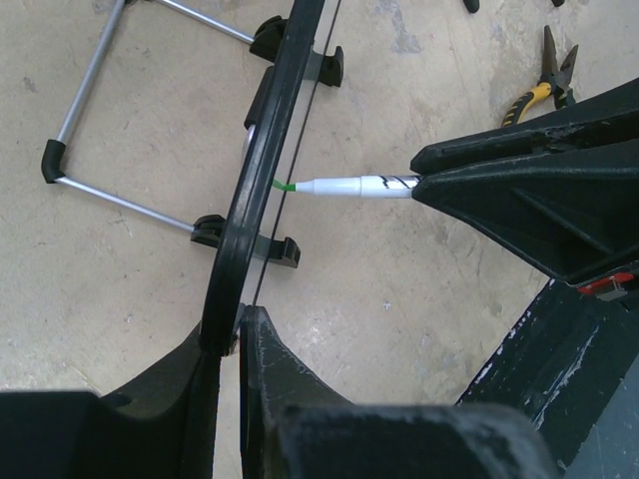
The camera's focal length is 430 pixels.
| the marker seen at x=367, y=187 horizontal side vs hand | Right |
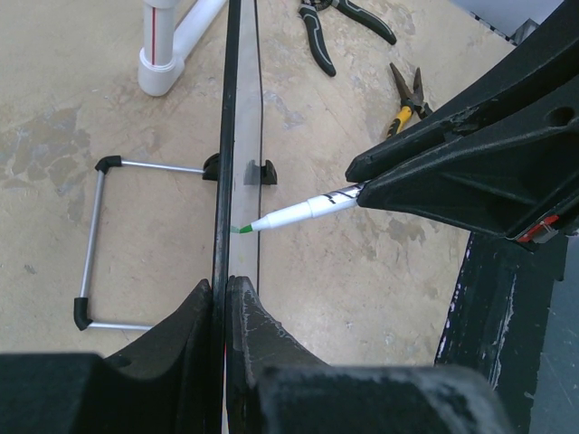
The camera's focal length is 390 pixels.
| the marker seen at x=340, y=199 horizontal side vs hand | Right |
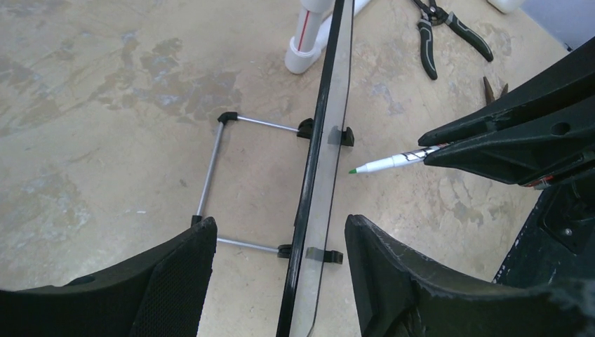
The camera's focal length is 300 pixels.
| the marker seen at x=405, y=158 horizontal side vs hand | Right |
